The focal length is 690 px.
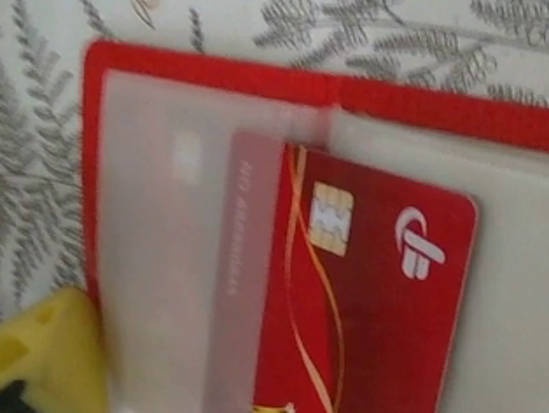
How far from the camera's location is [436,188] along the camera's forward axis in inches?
4.20

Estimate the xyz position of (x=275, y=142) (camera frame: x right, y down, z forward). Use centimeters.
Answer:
(0.0, -1.2, 12.8)

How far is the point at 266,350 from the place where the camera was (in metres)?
0.134

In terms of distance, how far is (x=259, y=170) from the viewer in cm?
13.0

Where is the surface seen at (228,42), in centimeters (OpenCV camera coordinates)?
(-0.9, -3.4, 14.2)

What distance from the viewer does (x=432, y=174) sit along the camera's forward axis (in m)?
0.109

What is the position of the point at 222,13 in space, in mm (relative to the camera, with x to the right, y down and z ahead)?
(-10, -40, 142)

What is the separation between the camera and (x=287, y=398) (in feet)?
0.431

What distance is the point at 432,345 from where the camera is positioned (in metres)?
0.109

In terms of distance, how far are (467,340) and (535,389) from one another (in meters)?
0.013

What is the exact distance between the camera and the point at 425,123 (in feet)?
0.363

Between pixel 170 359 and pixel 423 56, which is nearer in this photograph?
pixel 423 56

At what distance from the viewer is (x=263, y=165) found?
0.130 m

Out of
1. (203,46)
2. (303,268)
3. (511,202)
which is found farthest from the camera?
(203,46)

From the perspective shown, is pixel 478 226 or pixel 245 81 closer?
pixel 478 226

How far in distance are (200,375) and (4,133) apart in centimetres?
10.3

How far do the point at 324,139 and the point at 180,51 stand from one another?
0.043 m

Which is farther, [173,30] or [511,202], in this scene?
[173,30]

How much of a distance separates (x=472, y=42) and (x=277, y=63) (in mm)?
40

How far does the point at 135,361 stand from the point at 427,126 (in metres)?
0.095

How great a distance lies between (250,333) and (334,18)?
0.063 m

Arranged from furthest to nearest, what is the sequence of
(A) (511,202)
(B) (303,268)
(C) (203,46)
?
(C) (203,46) > (B) (303,268) > (A) (511,202)

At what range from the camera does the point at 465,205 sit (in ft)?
0.339
